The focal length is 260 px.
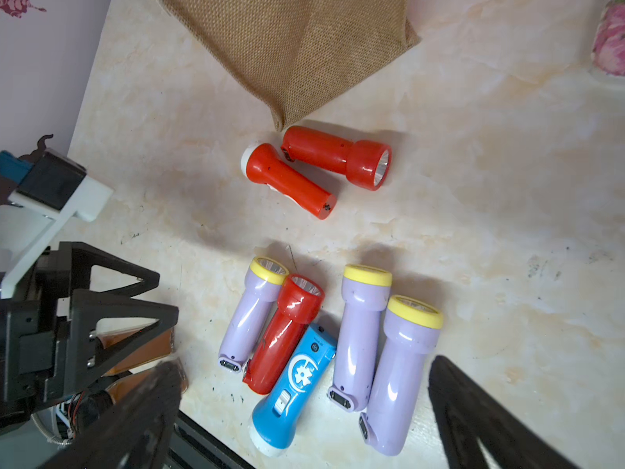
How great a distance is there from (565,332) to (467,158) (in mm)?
159

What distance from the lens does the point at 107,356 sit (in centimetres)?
19.8

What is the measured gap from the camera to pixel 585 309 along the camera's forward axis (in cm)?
22.0

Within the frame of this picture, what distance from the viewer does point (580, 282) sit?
0.223 meters

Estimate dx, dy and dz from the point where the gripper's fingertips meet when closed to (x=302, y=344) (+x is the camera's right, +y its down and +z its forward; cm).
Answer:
(-0.8, 5.8, 17.7)

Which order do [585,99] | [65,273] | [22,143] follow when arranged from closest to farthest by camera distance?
[65,273], [585,99], [22,143]

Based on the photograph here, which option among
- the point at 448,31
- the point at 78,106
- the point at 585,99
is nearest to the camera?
the point at 585,99

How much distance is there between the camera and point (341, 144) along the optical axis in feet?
0.897

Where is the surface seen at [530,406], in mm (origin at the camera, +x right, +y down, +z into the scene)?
(179, 132, 227)

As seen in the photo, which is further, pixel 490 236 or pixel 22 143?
pixel 22 143

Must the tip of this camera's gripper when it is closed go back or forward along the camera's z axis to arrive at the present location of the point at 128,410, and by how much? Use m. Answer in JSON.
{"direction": "back", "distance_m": 0.025}

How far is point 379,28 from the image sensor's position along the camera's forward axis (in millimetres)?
275

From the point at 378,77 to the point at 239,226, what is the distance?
245 millimetres

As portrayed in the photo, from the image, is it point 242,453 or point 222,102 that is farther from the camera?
point 222,102

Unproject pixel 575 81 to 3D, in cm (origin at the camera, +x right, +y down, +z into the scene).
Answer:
(23.5, -12.8, 23.7)

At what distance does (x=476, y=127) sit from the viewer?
26.2 centimetres

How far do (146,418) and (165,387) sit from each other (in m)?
0.011

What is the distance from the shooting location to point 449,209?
0.865ft

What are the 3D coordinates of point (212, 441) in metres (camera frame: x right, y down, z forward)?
(-0.126, 0.242, 0.333)

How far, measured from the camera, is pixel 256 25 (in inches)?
8.57

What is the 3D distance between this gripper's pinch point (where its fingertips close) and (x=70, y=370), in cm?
18.7

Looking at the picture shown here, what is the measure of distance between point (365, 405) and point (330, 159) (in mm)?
224

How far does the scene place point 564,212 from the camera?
0.759 ft

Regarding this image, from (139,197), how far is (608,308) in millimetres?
587

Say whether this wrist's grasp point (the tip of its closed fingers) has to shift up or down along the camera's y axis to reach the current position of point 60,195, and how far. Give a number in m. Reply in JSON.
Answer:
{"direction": "up", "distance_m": 0.073}

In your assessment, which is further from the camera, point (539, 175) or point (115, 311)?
point (539, 175)

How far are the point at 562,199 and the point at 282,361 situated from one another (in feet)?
0.967
